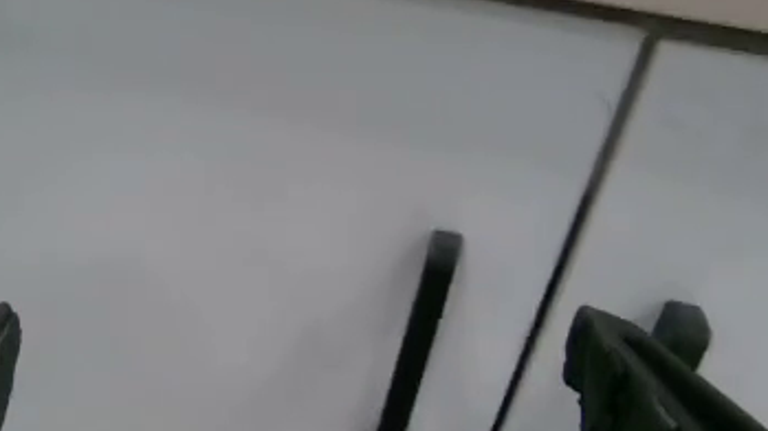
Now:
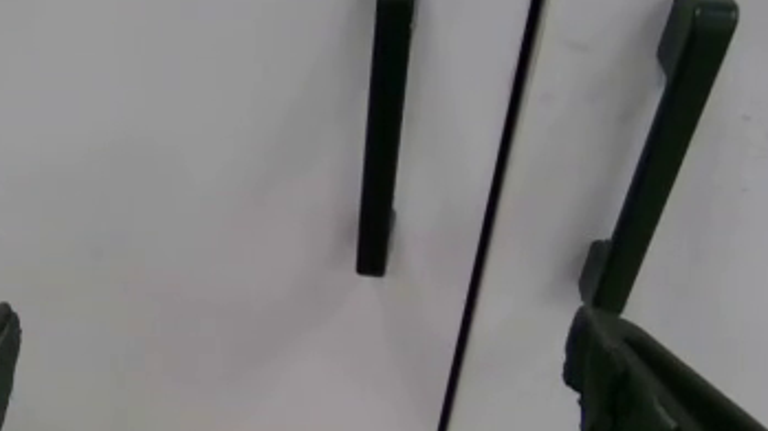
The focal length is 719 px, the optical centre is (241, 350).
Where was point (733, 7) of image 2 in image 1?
[707, 330]
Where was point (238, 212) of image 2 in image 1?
[269, 399]
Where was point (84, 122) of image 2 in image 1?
[152, 298]
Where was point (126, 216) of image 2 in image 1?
[168, 382]
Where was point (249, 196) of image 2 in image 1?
[282, 389]
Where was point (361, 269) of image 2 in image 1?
out of view
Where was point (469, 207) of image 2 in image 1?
out of view
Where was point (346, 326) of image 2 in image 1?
out of view
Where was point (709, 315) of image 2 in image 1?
out of view
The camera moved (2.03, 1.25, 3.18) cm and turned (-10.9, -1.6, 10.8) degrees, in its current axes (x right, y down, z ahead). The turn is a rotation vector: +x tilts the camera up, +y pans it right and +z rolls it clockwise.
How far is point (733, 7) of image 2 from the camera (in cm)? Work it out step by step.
In image 1: (707, 330)
Lens distortion: too large to triangulate
Depth ≈ 17.7 cm
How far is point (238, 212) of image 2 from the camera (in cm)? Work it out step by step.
In image 1: (269, 399)
Lens distortion: small
With the camera's turn undone = (269, 399) rotated by (10.9, 1.6, -10.8) degrees = (285, 254)
Parallax in x = 285 - 238 = 47 px
Pixels from centre = 285 - 241 = 44 px
Depth = (focal length * move right - pixels from centre * move ahead) / parallax = (719 * 2.03 - 44 * 3.18) / 47 = (1459.57 - 139.92) / 47 = 1319.65 / 47 = 28.1 cm
